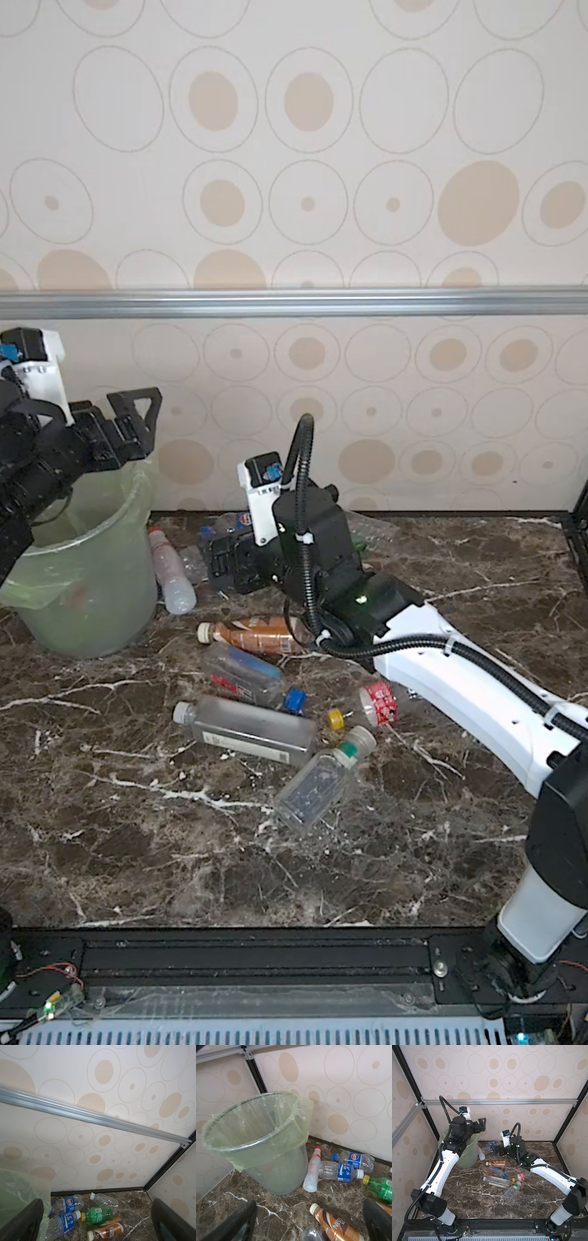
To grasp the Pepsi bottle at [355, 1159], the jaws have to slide right.
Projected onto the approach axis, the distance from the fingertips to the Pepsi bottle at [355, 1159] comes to twenty-eight centimetres.
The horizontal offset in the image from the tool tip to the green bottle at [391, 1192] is twenty-four centimetres to the right.
